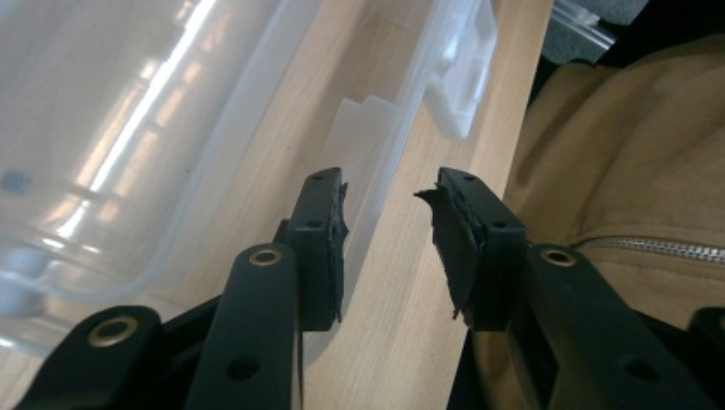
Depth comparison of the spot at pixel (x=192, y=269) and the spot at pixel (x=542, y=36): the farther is the spot at pixel (x=542, y=36).
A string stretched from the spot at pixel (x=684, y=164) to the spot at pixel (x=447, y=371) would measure 171 mm.
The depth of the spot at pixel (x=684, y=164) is 198 mm.
